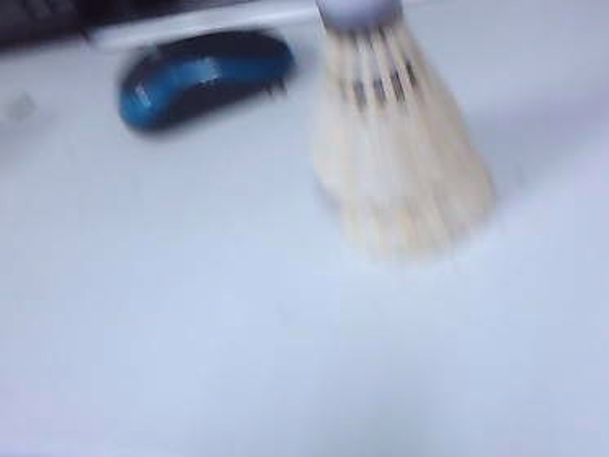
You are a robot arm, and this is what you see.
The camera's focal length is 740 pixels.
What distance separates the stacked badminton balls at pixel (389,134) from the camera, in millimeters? Roughly 247 mm.
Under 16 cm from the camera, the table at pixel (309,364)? no
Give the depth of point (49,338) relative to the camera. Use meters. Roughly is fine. 0.30 m or so.
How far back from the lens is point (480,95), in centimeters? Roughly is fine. Point (480,95) sits about 34 cm away.
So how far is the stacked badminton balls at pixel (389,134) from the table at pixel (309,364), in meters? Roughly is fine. That's roughly 0.08 m.
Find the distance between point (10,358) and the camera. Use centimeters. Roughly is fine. Around 30 cm.
